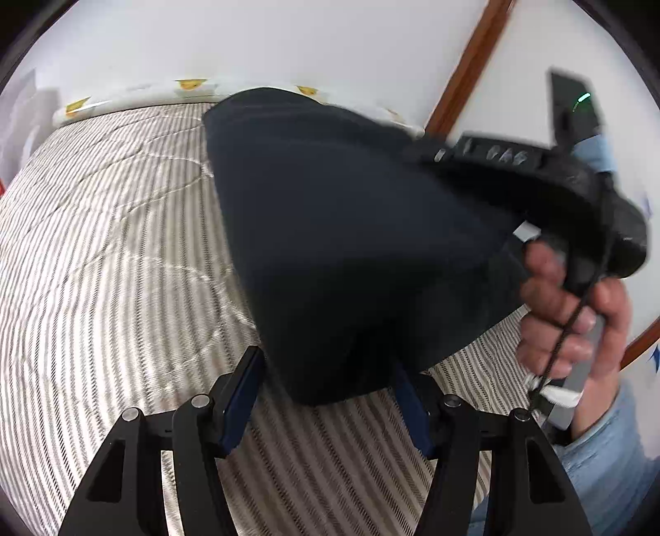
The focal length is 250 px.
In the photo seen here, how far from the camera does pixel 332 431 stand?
112mm

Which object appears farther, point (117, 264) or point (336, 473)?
point (117, 264)

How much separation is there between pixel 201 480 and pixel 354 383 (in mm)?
91

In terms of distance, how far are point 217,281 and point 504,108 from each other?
2.418 feet

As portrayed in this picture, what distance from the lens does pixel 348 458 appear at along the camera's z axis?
0.348ft

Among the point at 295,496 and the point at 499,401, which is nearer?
the point at 295,496

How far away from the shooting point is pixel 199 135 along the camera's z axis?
0.247 m

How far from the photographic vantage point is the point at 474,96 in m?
0.458

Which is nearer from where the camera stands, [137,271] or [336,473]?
[336,473]

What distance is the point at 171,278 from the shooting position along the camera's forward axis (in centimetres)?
13.2

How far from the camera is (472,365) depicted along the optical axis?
16.7cm

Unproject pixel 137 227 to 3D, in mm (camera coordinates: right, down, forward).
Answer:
(-136, -42, 143)

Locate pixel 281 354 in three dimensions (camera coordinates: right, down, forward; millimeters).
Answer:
(-20, 31, 112)

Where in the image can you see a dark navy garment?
(355, 231)

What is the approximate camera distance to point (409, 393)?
8.6 centimetres

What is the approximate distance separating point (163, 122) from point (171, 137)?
0.252 feet

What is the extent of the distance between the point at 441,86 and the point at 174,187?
72.6cm

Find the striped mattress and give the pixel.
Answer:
[103, 256]

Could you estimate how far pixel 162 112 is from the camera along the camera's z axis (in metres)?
0.276
